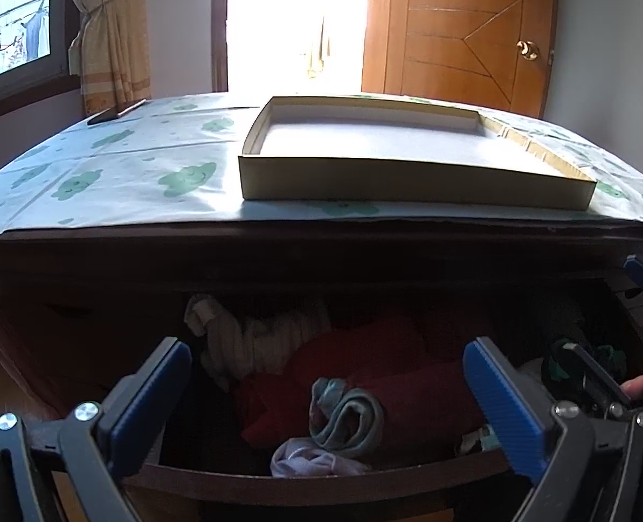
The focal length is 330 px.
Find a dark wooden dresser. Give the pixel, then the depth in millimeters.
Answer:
[65, 265], 171 millimeters

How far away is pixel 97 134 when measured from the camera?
36.6cm

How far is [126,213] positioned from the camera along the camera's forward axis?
17.9cm

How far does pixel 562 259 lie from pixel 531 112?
845 mm

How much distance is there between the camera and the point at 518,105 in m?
0.79

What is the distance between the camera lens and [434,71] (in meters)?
1.01

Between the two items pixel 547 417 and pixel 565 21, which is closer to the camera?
pixel 547 417

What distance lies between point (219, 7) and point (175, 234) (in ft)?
3.70

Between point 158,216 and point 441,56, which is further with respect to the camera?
point 441,56

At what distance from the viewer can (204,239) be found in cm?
16.8

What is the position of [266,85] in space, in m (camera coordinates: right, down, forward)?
(-0.436, -1.357, 2.304)

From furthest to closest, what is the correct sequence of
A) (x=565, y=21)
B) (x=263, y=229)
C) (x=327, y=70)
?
(x=327, y=70)
(x=565, y=21)
(x=263, y=229)

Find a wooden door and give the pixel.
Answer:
[464, 2]

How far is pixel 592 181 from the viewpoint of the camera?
19.6cm

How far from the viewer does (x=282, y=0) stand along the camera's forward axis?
1.96m

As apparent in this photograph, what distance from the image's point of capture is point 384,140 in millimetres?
321

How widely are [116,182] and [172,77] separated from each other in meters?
0.97

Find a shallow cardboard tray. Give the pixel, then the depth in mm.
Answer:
(388,188), 192 mm

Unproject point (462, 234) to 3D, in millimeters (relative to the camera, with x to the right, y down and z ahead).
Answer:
(80, -15, 178)

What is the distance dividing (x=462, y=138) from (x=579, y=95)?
0.68m
